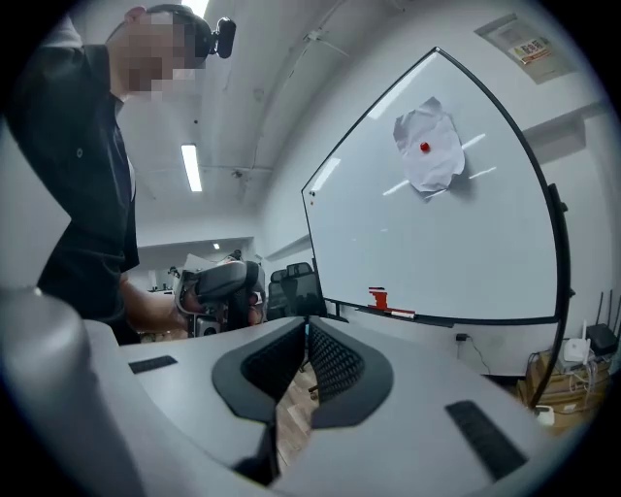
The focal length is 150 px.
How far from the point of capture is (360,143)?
0.602m

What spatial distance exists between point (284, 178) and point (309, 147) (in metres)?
0.834

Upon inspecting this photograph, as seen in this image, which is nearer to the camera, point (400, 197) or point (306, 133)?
point (400, 197)

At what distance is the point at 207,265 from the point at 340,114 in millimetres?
1700

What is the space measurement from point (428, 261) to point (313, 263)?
856mm

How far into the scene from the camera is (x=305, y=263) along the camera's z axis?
200.6cm

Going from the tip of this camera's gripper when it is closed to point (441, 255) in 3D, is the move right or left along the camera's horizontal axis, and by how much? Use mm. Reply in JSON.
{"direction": "right", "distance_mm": 428}

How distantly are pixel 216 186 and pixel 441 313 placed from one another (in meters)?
3.967

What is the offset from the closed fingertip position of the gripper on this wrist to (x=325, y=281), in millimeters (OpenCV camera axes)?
(113, 209, 966)

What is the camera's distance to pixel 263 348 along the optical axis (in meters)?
0.063

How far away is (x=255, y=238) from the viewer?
4147mm

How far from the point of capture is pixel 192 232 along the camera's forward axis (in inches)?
125.85

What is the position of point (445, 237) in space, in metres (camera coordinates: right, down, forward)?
(0.423, -0.030, 0.366)

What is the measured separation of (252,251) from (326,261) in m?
3.878

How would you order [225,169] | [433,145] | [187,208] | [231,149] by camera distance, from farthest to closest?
[187,208] → [225,169] → [231,149] → [433,145]

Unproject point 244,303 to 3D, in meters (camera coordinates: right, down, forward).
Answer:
(-0.091, 0.076, 0.181)

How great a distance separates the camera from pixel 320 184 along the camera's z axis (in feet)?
3.145

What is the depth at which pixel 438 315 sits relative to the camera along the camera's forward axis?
395 mm

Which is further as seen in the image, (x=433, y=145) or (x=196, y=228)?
(x=196, y=228)

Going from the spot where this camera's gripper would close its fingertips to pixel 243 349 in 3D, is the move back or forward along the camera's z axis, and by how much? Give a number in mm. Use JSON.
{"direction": "back", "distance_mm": 50}

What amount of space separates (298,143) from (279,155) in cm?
71.0

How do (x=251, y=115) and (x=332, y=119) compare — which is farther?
(x=251, y=115)

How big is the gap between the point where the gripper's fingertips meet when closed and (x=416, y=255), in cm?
53.0

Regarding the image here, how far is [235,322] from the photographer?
18.2 cm

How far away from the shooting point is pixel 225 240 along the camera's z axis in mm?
3775

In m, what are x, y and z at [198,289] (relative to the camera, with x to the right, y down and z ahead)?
(-0.162, 0.062, 0.176)

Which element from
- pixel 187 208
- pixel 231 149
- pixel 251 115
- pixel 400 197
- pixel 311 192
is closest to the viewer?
pixel 400 197
